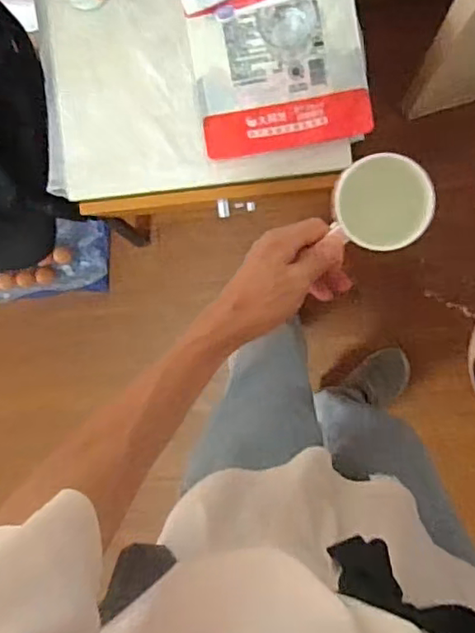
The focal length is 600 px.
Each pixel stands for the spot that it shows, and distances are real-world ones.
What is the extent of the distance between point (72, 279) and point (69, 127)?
2.047 feet

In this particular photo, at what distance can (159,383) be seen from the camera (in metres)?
0.45

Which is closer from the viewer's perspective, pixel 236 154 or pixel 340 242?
pixel 340 242

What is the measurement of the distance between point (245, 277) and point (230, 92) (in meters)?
0.39

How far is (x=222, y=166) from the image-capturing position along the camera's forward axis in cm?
79.8

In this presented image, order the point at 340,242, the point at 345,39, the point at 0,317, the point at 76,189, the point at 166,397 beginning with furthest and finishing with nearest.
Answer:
the point at 0,317 → the point at 76,189 → the point at 345,39 → the point at 340,242 → the point at 166,397

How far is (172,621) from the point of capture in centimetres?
41.7

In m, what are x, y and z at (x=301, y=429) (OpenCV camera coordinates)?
(0.083, 0.139, 0.775)

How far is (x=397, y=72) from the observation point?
126.6 cm

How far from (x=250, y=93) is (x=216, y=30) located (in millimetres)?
94

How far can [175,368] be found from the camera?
0.45m

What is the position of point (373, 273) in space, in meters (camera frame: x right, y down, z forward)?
(0.303, -0.101, 1.310)

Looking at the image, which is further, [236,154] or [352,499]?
[236,154]

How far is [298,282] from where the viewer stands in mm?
503

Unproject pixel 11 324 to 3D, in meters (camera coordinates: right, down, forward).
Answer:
(-0.576, 0.010, 1.597)

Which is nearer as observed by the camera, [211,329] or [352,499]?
[211,329]

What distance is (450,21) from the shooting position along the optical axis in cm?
73.6

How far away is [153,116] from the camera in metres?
0.79

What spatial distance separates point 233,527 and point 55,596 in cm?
18.6

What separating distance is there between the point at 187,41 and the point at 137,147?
15.7 centimetres

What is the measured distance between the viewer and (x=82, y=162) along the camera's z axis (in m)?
0.82

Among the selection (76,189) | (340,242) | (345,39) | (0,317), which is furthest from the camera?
(0,317)

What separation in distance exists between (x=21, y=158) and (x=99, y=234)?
430 millimetres
